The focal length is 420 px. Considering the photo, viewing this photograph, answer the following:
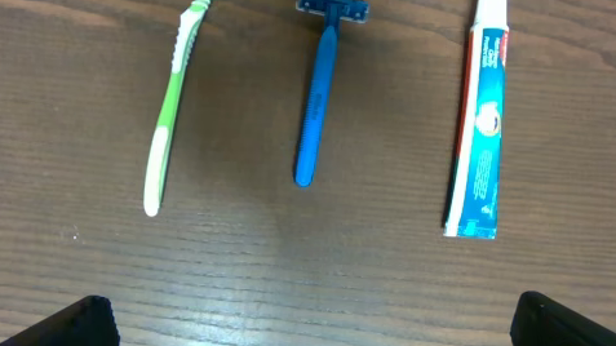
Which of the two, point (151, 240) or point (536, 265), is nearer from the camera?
point (151, 240)

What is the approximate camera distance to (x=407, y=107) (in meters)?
0.254

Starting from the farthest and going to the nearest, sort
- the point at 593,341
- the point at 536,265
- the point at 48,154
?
the point at 536,265
the point at 48,154
the point at 593,341

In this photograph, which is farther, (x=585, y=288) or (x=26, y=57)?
(x=585, y=288)

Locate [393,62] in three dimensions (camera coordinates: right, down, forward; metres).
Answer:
(0.052, -0.067, 0.255)

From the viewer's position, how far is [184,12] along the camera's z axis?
24.4 cm

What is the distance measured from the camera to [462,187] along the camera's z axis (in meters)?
0.244

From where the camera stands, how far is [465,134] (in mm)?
243

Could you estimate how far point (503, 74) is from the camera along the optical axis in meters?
0.240

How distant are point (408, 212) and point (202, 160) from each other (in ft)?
0.411

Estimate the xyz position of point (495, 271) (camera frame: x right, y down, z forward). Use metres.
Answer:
(0.114, 0.060, 0.255)

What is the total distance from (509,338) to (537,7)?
0.208 m

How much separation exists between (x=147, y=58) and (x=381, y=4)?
0.471 feet

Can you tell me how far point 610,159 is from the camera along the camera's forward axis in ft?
0.873

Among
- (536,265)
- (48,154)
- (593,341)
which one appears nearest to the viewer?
(593,341)

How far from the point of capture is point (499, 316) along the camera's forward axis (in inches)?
10.02

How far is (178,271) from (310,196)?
0.283ft

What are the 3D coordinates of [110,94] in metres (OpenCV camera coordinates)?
(-0.113, -0.045, 0.238)

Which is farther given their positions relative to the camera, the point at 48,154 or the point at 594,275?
the point at 594,275

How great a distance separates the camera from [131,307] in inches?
9.23

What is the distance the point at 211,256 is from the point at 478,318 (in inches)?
6.44

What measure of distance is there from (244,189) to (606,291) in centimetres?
23.3

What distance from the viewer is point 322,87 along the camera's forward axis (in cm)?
23.5
